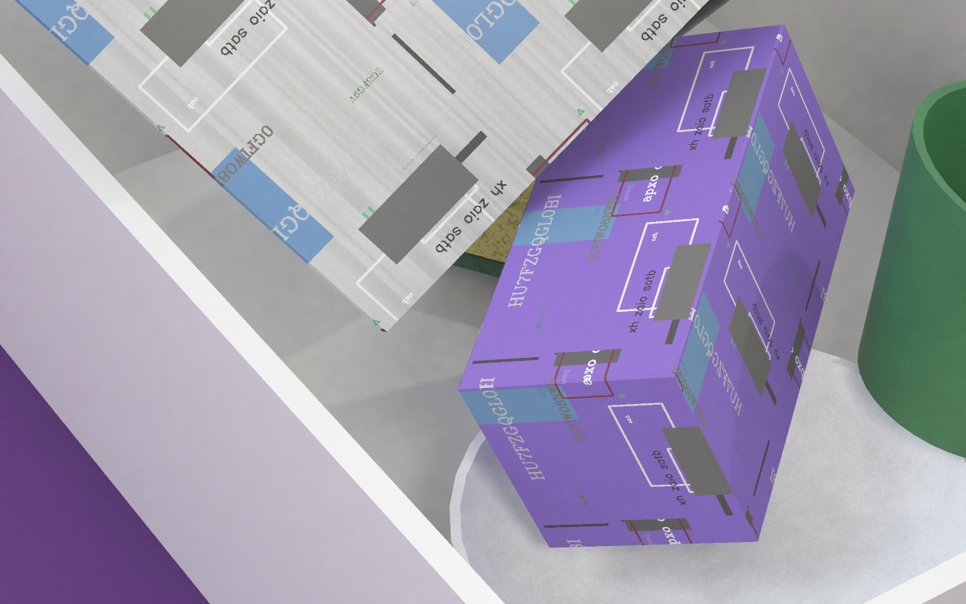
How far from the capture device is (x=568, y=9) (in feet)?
2.621

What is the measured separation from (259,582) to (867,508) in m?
0.181

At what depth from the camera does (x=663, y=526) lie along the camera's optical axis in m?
0.800

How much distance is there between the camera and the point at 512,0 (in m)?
0.796

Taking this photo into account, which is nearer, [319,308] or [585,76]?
[585,76]

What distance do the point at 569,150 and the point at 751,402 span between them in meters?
0.093

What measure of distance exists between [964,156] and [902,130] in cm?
14.7

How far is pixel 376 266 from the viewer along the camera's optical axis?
811mm

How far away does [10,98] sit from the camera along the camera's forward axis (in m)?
0.834

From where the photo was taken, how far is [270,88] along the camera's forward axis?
793 mm

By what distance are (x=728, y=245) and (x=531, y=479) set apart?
84 millimetres

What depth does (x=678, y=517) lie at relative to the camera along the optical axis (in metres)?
0.795

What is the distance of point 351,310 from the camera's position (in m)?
0.942

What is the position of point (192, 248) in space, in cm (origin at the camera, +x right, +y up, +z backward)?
(-9.6, 1.8, -96.8)

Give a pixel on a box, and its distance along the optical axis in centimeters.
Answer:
(666, 300), 77.2 centimeters

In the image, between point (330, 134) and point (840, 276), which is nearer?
point (330, 134)

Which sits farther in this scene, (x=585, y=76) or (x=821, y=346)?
(x=821, y=346)

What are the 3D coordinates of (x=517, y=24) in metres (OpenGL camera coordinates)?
(0.009, 0.076, -0.798)
